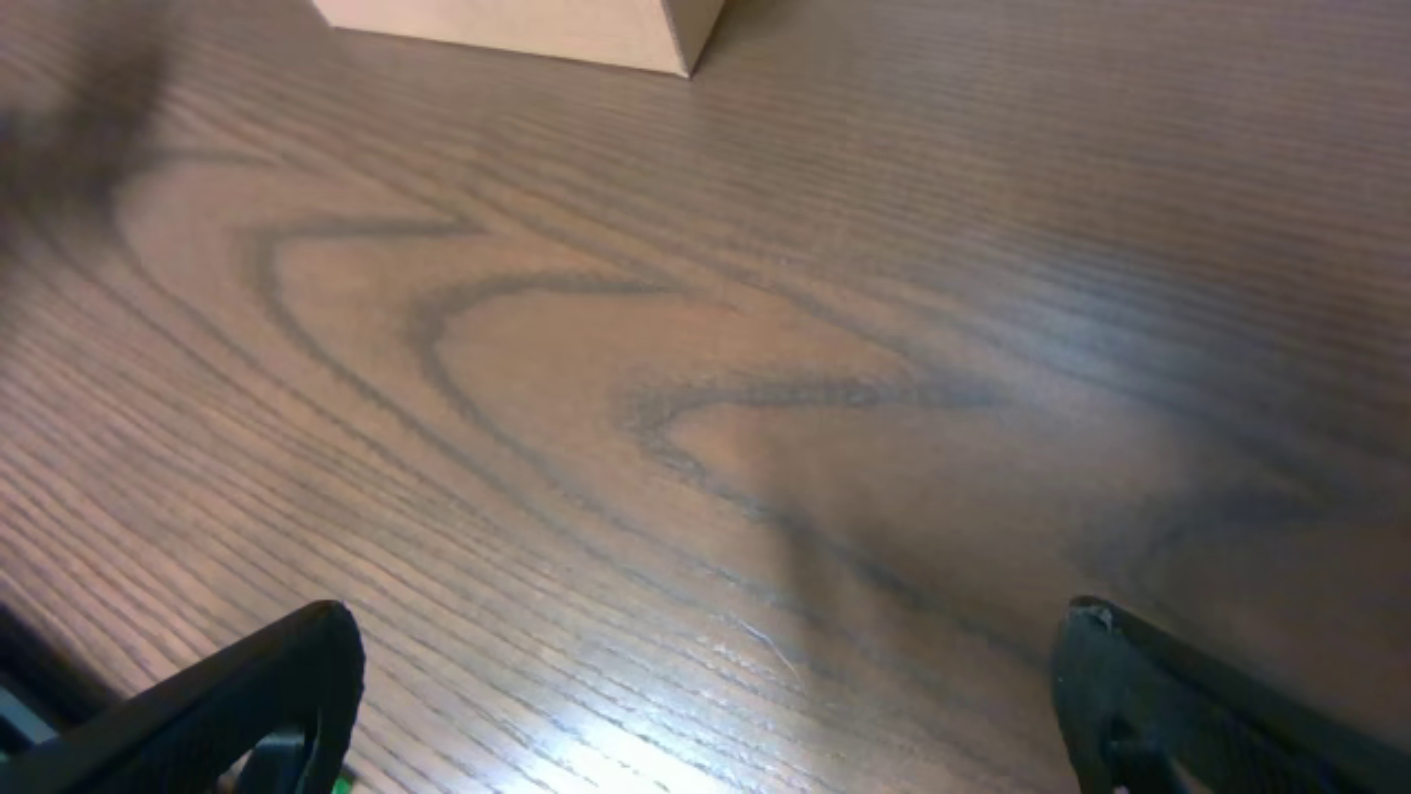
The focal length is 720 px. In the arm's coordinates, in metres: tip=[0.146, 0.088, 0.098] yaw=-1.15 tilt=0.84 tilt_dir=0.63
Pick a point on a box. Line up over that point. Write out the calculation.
Box: pixel (614, 40)
Going straight down, the gripper lands at: (788, 672)
Gap right in the picture ≈ -0.057 m
Gap up in the picture ≈ 0.225 m
Picture right, in the arm's axes = (cos(yaw), sin(yaw)) = (cos(-1.15), sin(-1.15)) = (0.408, -0.913)
Picture up, in the arm's axes = (-sin(yaw), cos(yaw)) = (0.913, 0.408)
Move = gap right * picture right + gap up * picture up = -0.057 * (0.408, -0.913) + 0.225 * (0.913, 0.408) = (0.182, 0.144) m
New position = tip + move = (0.146, 0.088) + (0.182, 0.144) = (0.328, 0.232) m
Distance to move = sqrt(0.182^2 + 0.144^2) = 0.232 m
Lined up already (within 0.02 m)? 0.232 >= 0.02, so no
